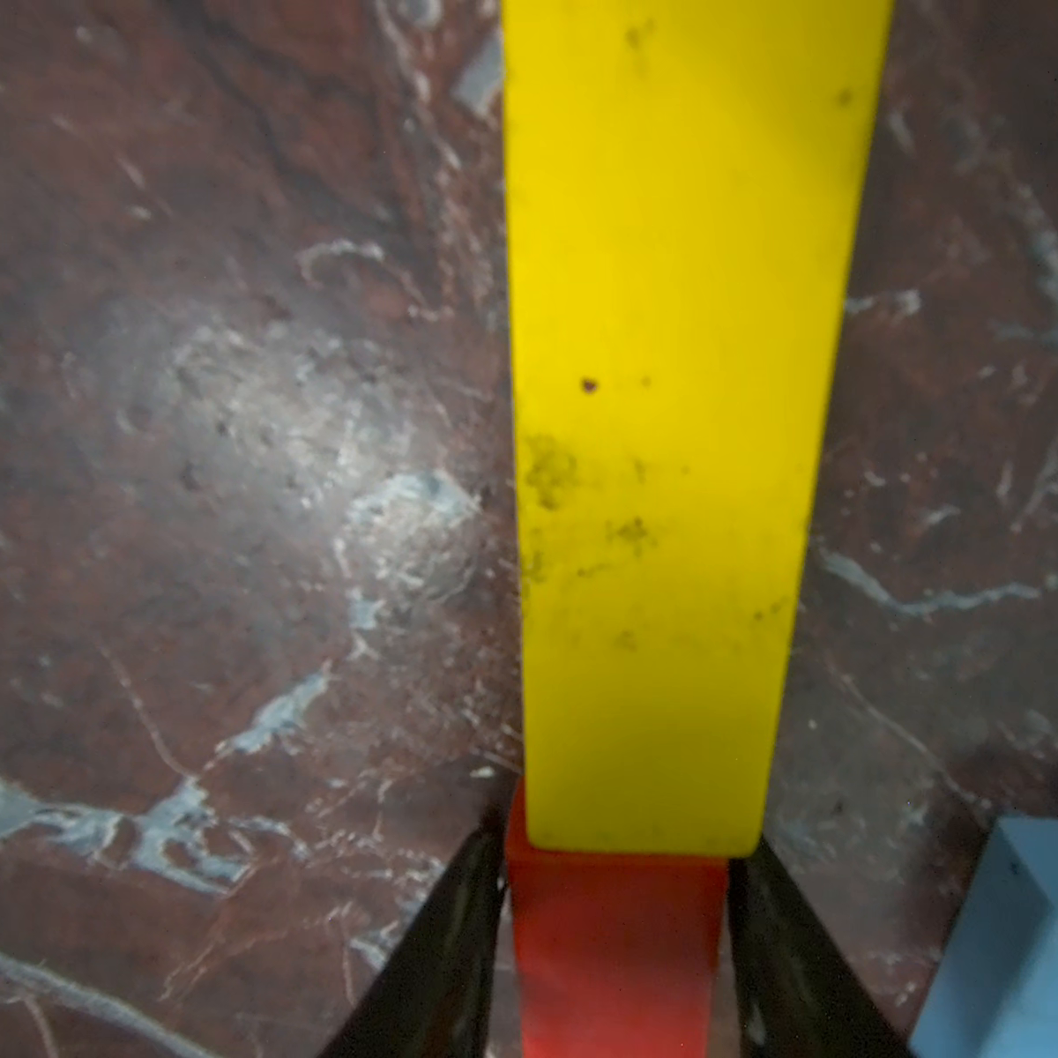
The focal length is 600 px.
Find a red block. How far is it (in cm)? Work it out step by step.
Pixel: (617, 962)
Opposite edges: (513, 921), (724, 921)
Apparent size = 724 - 513 = 211 px
Actual size ≈ 2.9 cm
Distance = focal length · actual size / apparent size = 600 · 2.9 / 211 = 8.2 cm
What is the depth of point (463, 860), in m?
0.085
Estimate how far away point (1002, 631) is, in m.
0.081
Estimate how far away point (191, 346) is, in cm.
6.9
